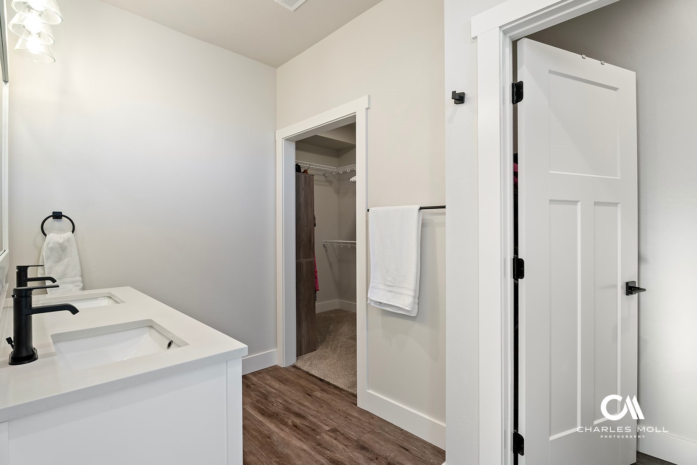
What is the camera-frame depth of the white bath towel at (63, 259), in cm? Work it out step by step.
Edge pixels: (61, 233), (61, 292)
Real span parallel to the image plane ≈ 35.0 cm
Span in pixels = 292 − 233 = 59 px
Focal length ≈ 330 px
Depth = focal length × real span / span in pixels = 330 × 35.0 / 59 = 195.8 cm
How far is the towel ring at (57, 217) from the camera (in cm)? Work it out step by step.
Edge pixels: (40, 224), (75, 224)
Real span parallel to the image plane ≈ 20.5 cm
Span in pixels = 75 − 40 = 35 px
Depth = focal length × real span / span in pixels = 330 × 20.5 / 35 = 193.3 cm
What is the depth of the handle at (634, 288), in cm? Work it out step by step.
Edge pixels: (625, 289), (646, 289)
Real span parallel to the image plane ≈ 10.5 cm
Span in pixels = 646 − 625 = 21 px
Depth = focal length × real span / span in pixels = 330 × 10.5 / 21 = 165.0 cm
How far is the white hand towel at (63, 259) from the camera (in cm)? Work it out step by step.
Edge pixels: (60, 233), (60, 292)
Real span parallel to the image plane ≈ 34.9 cm
Span in pixels = 292 − 233 = 59 px
Depth = focal length × real span / span in pixels = 330 × 34.9 / 59 = 195.2 cm
